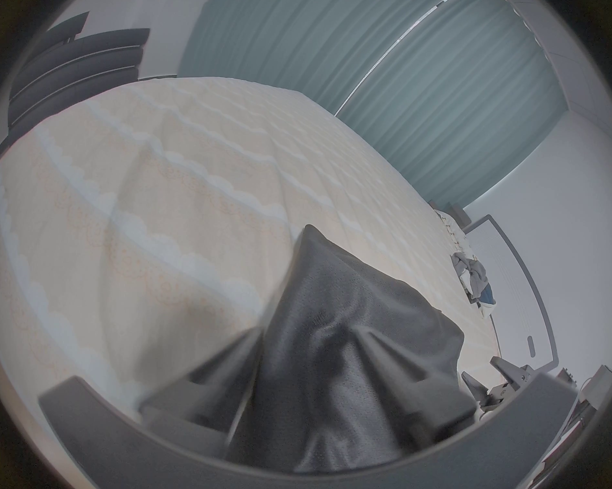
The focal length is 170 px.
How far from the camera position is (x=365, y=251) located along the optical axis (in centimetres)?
20.7

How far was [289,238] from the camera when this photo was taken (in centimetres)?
14.6

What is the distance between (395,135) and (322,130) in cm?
115.9

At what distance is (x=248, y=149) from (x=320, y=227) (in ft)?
0.432

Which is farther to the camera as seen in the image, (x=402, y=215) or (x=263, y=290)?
(x=402, y=215)

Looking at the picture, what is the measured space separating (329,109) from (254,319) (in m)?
1.561

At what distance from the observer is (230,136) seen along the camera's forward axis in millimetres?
181

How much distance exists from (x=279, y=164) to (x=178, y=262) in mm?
169

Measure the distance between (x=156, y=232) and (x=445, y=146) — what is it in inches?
74.33

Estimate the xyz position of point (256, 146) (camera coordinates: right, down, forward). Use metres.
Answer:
(-0.066, -0.131, 0.199)

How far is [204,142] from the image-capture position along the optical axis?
150 millimetres

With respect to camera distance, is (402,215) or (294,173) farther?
(402,215)

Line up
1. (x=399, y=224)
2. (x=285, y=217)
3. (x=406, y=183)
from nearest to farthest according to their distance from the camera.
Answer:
(x=285, y=217), (x=399, y=224), (x=406, y=183)

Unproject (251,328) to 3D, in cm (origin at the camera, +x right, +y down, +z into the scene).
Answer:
(-3.2, 4.9, 8.9)

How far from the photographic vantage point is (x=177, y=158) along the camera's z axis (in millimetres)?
119

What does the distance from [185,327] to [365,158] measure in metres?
0.669

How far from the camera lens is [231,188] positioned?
13.8 cm

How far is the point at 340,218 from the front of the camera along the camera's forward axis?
213 mm

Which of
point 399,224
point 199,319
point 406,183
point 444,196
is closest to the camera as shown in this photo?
point 199,319

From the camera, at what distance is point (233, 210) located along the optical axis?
12.8cm

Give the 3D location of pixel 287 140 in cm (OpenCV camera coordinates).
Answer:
(-3.2, -18.1, 26.3)

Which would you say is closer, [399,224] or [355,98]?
[399,224]

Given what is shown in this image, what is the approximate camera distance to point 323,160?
0.970 ft
